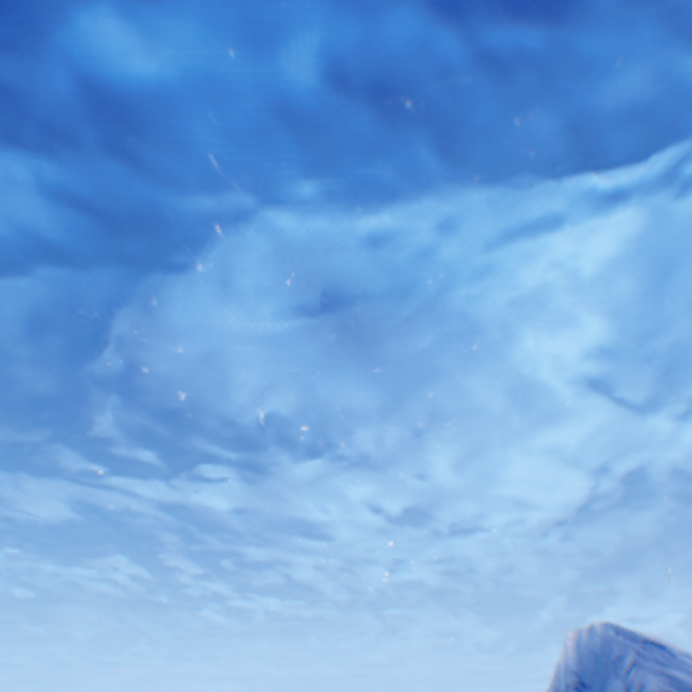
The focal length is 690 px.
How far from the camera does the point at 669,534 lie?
2163cm

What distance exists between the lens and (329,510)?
19650 millimetres

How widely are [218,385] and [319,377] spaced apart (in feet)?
6.81

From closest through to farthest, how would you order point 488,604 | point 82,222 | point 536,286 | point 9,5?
1. point 9,5
2. point 82,222
3. point 536,286
4. point 488,604

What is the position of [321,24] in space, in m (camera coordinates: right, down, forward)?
(-0.31, -3.38, 7.76)

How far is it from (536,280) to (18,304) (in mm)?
8595

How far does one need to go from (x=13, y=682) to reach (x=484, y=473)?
5052 cm

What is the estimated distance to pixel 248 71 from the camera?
8157 millimetres

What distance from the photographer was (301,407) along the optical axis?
14.6m

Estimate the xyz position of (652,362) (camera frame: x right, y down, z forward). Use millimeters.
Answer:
(5662, 394, 13485)

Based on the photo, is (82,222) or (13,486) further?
(13,486)

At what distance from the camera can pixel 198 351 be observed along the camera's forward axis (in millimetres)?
12758

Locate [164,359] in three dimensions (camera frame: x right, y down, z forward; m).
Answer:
(-3.52, 0.32, 12.96)

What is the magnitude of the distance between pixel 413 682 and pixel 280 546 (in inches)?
1279

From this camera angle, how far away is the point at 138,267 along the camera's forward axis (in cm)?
1079

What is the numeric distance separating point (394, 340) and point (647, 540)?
46.8ft

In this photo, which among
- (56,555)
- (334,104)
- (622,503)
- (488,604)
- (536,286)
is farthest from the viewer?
(488,604)

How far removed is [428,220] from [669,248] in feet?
12.1

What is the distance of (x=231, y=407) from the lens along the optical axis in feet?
47.7

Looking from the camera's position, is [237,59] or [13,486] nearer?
[237,59]

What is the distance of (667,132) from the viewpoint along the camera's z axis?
9151 mm

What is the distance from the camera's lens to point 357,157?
924cm

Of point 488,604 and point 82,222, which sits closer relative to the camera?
point 82,222
